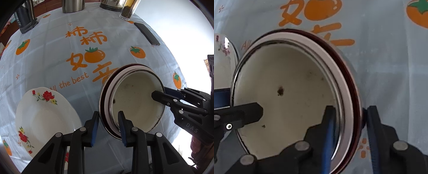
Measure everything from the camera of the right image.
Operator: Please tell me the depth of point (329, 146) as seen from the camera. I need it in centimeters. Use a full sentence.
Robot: The estimated depth of point (329, 146) from the camera is 9.2 cm.
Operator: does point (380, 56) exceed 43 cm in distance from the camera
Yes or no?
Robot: No
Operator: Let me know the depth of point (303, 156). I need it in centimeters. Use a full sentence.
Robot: The z-distance from the camera to point (303, 156) is 7.8 cm.
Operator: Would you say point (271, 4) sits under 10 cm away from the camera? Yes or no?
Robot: No
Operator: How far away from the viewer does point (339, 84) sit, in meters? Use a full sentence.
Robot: The estimated depth of point (339, 84) from the camera is 0.106 m.
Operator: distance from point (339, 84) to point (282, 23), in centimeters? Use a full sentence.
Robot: distance from point (339, 84) to point (282, 23) is roughly 19.0 cm
